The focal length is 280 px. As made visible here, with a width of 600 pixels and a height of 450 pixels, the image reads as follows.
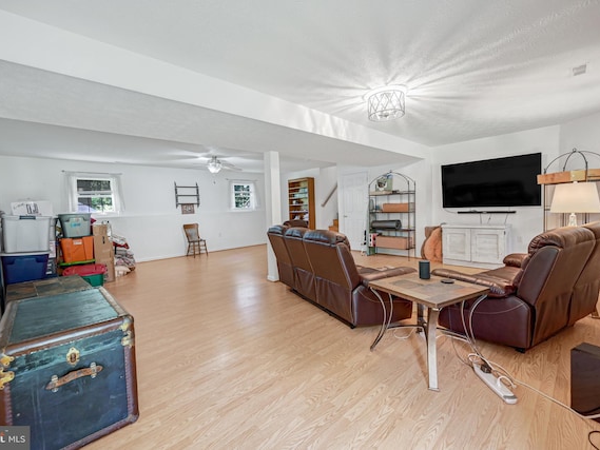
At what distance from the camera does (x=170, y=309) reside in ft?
11.4

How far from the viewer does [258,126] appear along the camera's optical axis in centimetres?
315

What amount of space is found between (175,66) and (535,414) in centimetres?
346

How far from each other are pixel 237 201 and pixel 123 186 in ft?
10.1

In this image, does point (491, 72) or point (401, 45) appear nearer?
point (401, 45)

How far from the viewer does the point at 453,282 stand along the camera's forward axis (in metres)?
2.14

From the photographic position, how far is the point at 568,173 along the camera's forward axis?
3944mm

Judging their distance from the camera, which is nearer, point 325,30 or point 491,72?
point 325,30

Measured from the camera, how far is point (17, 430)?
4.15 feet

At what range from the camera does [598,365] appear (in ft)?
4.93

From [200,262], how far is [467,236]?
5.50m

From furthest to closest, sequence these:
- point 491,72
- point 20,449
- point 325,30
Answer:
point 491,72, point 325,30, point 20,449

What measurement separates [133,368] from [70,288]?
1.42 metres

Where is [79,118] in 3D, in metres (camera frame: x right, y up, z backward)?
(-2.09, 1.01, -2.62)

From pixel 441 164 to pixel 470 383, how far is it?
4848 mm

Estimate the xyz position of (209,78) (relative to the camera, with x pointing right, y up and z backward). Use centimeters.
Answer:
(-83, 134, -256)

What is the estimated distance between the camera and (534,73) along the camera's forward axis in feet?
8.87

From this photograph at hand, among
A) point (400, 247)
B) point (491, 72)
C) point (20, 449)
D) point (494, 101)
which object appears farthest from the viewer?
point (400, 247)

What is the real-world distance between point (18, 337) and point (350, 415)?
178 cm

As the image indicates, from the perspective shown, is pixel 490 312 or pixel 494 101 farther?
pixel 494 101

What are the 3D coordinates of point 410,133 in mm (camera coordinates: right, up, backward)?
(1848, 1536, -4756)

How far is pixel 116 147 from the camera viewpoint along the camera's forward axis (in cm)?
480

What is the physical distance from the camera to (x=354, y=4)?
172 centimetres
